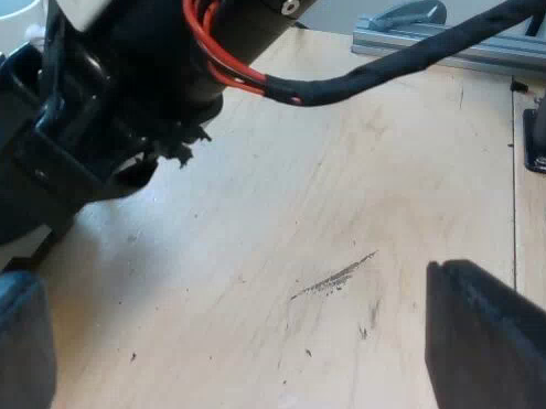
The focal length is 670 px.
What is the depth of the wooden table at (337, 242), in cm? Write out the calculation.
Real span ≈ 26.5 cm
Edge pixels: (60, 242), (512, 242)
Span in the image = 512 - 60 = 452 px
Depth = focal length * real span / span in the image = 670 * 26.5 / 452 = 39.3 cm
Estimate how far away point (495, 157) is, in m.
0.467
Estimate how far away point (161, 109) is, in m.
0.220
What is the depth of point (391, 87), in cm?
54.7
